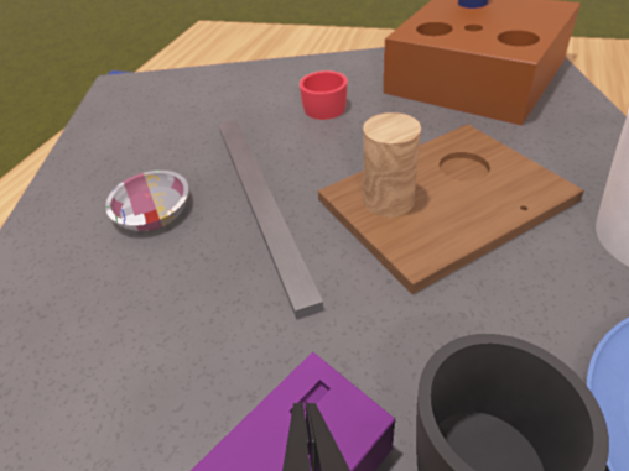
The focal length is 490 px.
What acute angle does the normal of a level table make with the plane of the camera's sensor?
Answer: 45°
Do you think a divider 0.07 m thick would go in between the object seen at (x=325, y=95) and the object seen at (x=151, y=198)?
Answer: Yes
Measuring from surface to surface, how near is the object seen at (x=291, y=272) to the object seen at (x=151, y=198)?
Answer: 0.04 m
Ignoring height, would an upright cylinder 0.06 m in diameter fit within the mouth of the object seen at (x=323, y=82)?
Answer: No
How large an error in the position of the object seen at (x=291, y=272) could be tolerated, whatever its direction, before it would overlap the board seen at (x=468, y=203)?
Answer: 0.03 m
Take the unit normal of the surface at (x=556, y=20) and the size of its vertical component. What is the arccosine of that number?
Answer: 1°
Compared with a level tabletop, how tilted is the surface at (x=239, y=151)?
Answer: 0°
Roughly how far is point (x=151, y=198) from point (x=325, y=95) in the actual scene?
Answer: 0.15 m
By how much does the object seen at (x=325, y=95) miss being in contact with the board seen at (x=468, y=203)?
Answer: 0.08 m
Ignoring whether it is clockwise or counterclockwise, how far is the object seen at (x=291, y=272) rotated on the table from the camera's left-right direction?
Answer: 70°
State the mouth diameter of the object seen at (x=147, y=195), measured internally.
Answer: 0.05 m
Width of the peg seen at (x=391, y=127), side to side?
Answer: 0.03 m
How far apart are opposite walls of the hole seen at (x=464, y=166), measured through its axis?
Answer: 0.03 m
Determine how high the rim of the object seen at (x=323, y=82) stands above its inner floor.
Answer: 0.02 m
